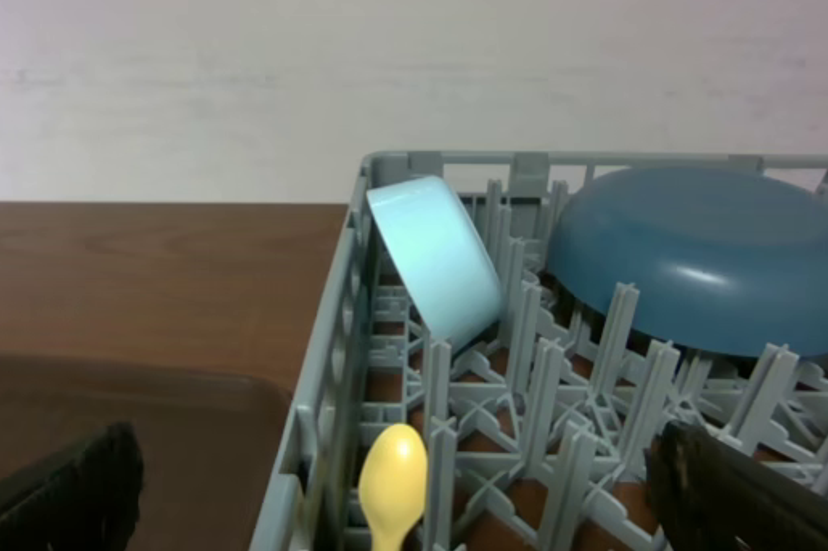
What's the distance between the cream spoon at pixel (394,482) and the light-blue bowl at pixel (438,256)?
11.9 centimetres
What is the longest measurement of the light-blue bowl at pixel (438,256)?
10.2 centimetres
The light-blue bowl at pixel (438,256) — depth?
28.7 centimetres
